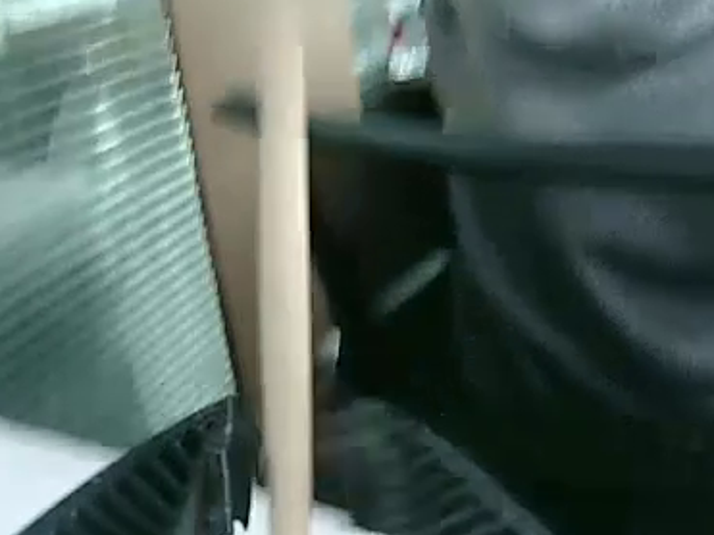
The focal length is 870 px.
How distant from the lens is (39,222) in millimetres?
923

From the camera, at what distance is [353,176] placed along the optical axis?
2.223 feet

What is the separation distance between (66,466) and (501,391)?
1.177 feet

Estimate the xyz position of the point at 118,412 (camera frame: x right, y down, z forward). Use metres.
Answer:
(-0.294, 0.179, 1.054)

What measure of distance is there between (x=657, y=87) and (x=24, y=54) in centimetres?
62.0

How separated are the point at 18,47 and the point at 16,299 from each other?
26.3 cm

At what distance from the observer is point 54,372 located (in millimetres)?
961

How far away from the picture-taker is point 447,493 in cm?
10.6

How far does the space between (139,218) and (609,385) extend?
60.2 centimetres

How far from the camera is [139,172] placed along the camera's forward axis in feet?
3.408

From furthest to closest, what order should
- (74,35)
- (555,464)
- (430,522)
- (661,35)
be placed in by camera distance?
(74,35)
(555,464)
(661,35)
(430,522)

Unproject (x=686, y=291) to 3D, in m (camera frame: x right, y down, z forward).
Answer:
(0.220, 0.016, 0.614)

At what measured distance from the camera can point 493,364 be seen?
2.412 ft

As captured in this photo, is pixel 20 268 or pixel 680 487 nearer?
pixel 680 487

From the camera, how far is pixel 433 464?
112mm

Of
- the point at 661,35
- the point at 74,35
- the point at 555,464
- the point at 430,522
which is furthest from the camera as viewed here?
the point at 74,35

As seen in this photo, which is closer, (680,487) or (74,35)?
(680,487)

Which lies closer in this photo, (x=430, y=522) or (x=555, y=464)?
(x=430, y=522)

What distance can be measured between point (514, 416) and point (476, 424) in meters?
0.037

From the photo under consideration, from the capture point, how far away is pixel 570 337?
2.249 feet

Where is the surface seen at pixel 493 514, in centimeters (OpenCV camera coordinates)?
(1.6, 2.8, 10.2)

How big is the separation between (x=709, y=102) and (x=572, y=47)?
0.300 feet

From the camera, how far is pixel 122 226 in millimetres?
1026
